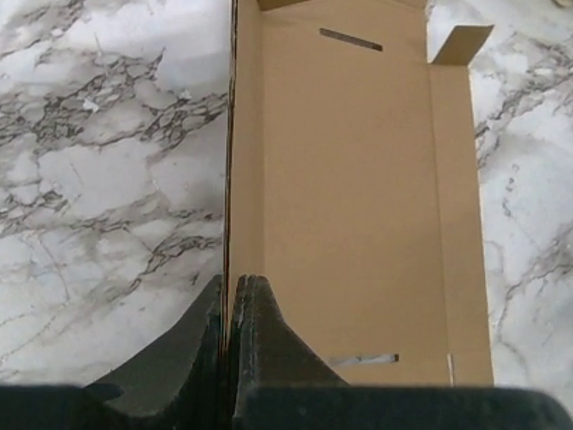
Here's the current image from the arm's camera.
pixel (169, 72) depth estimate	328 mm
pixel (426, 53) camera range	376 mm
pixel (386, 152) depth from viewpoint	343 mm
pixel (321, 412) depth from viewpoint	33 mm
pixel (54, 78) depth (from camera)	302 mm
